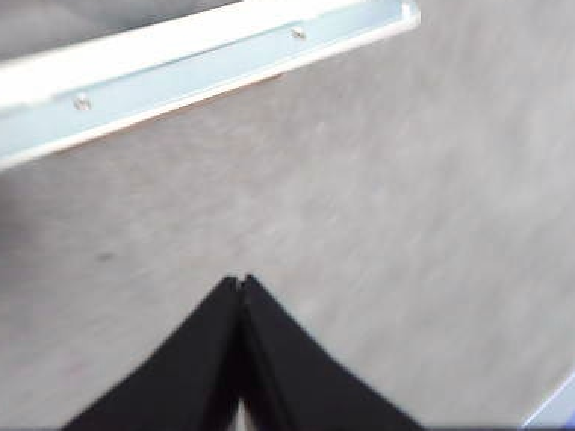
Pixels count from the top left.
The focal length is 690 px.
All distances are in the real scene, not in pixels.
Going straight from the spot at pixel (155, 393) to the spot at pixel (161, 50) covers 23.6 cm.
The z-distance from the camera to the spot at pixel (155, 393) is 8.8 cm.
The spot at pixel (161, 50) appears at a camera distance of 30.0 cm.
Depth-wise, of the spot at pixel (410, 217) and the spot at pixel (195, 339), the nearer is the spot at pixel (195, 339).
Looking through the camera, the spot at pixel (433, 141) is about 43.1 cm away.
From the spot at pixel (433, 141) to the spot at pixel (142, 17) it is 19.3 cm.
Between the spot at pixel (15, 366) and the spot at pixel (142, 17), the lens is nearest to the spot at pixel (15, 366).
